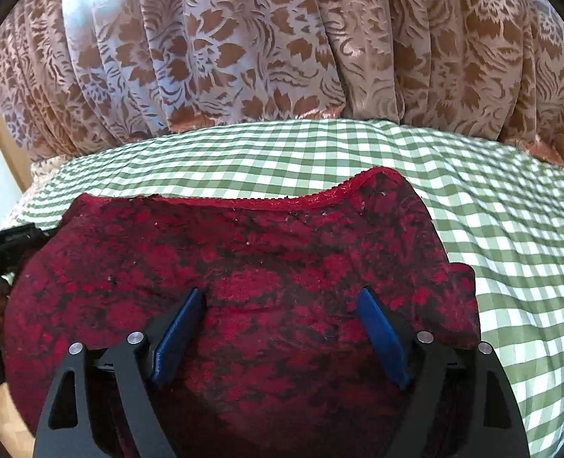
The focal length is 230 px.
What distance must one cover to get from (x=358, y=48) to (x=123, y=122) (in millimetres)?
539

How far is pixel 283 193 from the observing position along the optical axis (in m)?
0.240

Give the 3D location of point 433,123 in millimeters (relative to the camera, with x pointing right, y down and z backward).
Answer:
(290, -204, -344)

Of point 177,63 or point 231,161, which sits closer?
point 231,161

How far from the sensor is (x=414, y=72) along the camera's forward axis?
0.257 meters

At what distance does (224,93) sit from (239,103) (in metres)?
0.038

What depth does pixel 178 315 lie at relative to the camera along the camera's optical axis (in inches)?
3.37

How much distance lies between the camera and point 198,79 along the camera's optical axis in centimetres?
37.6

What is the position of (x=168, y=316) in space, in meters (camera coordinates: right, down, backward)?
(-0.046, 0.036, -0.083)

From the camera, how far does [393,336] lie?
0.238 ft

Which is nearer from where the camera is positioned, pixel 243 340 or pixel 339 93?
pixel 243 340

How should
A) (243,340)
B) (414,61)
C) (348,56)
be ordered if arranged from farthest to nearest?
(348,56) > (414,61) > (243,340)

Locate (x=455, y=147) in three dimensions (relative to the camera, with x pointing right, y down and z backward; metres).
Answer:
(0.268, -0.127, -0.271)

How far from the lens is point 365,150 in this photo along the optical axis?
0.914 feet

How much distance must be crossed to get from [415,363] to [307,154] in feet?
0.879

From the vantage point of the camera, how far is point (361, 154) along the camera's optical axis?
0.274 metres

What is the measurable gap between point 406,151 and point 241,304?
28.5cm

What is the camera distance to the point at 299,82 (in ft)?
1.209

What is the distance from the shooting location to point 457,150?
264 mm

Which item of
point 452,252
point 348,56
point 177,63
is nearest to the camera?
point 452,252

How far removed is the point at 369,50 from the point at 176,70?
35.9 cm

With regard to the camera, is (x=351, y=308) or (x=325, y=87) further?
(x=325, y=87)

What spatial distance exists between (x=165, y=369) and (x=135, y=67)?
509mm
